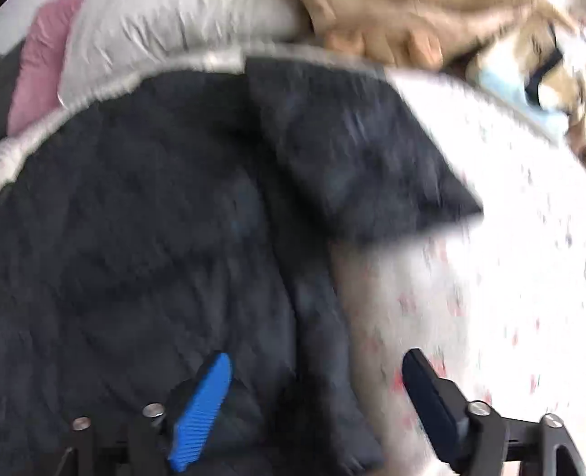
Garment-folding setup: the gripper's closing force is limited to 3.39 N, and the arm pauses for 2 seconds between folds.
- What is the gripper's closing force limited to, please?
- The gripper's closing force is limited to 3.39 N.
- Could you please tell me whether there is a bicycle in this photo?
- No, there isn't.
- the depth at the spot at (532, 246), in m?
- 0.212 meters
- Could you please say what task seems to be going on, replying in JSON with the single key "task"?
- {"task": "handling or folding a dark garment laid out on a bed"}
- Looking at this photo, what's the depth of the spot at (467, 162), in m?
- 0.260 meters
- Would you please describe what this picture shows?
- A dark garment is spread out on a white sheet with a small floral pattern, with pillows and other soft items behind it and parts of a black gripper at the bottom edge.
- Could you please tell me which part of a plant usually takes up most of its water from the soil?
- The roots usually take up most of a plant's water from the soil.
- Find the real distance, not the image one, between the sleeve at (352, 152) and the jacket at (134, 256). Measure in m.
- 0.193 meters
